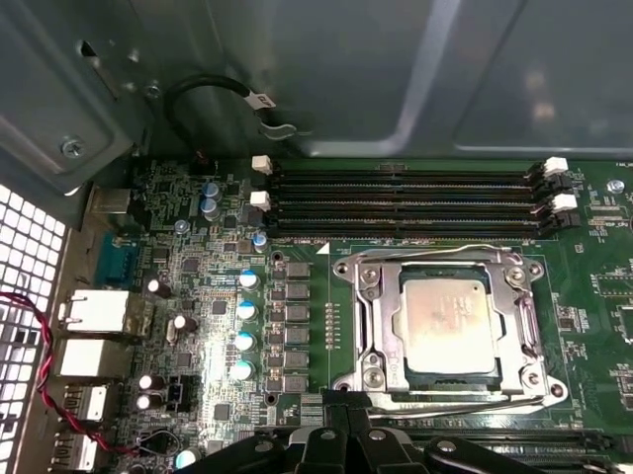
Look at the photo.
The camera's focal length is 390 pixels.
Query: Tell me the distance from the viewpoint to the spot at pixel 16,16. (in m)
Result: around 0.102 metres
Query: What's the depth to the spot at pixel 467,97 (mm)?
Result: around 171 millimetres
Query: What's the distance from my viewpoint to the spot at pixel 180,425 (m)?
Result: around 0.170 metres
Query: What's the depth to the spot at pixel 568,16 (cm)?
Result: around 13.3 centimetres
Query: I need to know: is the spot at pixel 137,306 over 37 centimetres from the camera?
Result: no
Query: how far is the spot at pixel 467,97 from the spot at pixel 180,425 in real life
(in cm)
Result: around 19.1 centimetres
